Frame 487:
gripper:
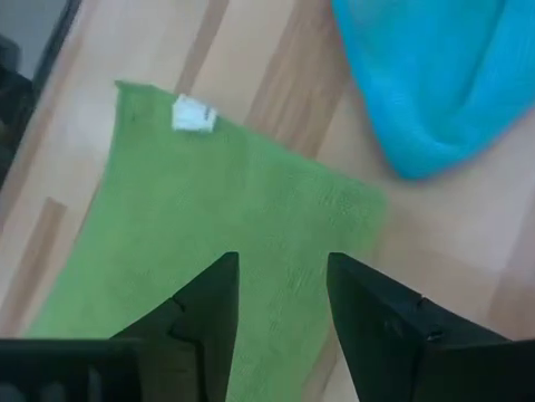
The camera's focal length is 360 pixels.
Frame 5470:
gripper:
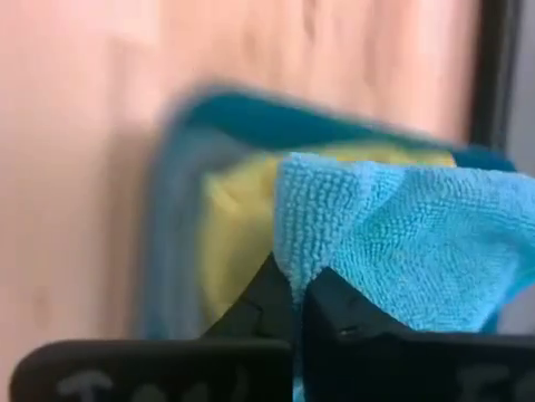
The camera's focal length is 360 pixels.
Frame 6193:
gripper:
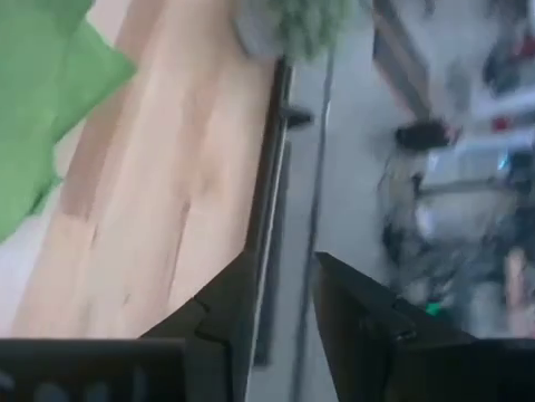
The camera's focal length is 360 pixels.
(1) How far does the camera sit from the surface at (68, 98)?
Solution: 30.2 cm
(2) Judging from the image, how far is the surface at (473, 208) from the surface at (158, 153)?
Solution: 361.4 cm
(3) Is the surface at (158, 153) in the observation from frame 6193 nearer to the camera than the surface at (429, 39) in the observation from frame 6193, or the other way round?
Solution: The surface at (158, 153) in the observation from frame 6193
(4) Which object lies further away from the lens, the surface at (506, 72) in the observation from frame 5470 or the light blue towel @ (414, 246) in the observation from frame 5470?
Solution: The surface at (506, 72) in the observation from frame 5470
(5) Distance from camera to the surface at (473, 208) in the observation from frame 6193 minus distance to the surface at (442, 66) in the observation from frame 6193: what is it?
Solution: -135.1 cm
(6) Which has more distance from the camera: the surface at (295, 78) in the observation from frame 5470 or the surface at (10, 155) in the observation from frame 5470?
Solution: The surface at (295, 78) in the observation from frame 5470
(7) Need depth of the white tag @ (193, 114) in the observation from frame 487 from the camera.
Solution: 17.6 cm
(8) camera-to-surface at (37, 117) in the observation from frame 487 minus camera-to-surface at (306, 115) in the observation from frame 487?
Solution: 8.7 cm
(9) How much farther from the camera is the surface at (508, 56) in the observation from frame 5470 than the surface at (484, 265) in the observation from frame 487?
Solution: 12.2 cm
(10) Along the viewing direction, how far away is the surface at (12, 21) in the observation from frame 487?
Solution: 31.2 cm
